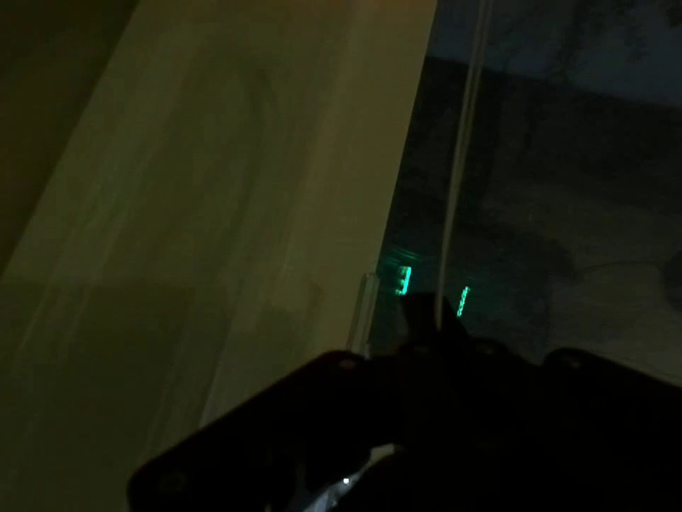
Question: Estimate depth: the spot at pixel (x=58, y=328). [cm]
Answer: ~20.9 cm

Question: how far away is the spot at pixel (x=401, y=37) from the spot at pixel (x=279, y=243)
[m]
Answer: ~0.150 m

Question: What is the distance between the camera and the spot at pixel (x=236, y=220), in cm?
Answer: ~24.5 cm

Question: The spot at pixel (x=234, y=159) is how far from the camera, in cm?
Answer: ~25.4 cm

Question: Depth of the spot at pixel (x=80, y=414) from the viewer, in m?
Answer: ~0.201 m

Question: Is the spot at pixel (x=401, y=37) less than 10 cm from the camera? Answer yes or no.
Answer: no

